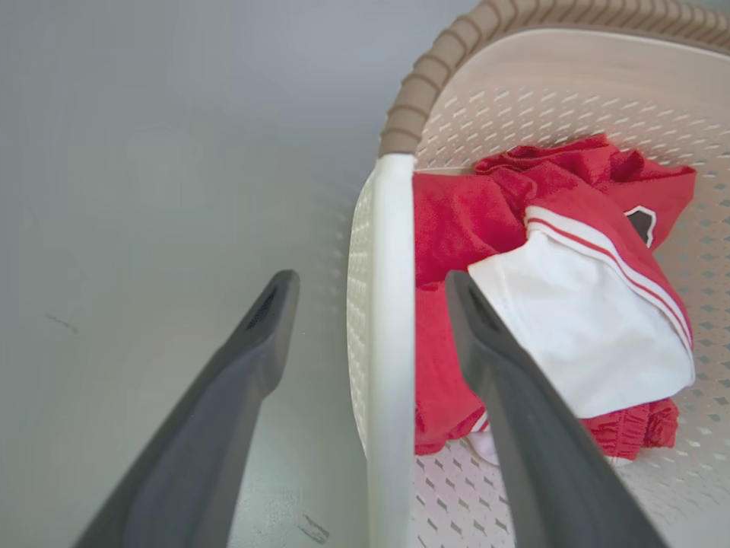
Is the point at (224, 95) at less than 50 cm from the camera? yes
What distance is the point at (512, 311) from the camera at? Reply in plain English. It's 17.1 cm away.
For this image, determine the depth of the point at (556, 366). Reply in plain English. About 18.2 cm from the camera.
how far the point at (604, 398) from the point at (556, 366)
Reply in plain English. Close to 4.2 cm.
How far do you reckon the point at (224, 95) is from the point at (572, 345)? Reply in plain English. I get 24.2 cm.
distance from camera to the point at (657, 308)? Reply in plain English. About 18.7 cm from the camera.
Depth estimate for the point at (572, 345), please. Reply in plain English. Around 18.1 cm.
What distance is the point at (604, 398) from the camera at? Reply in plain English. The camera is 19.6 cm from the point at (604, 398).
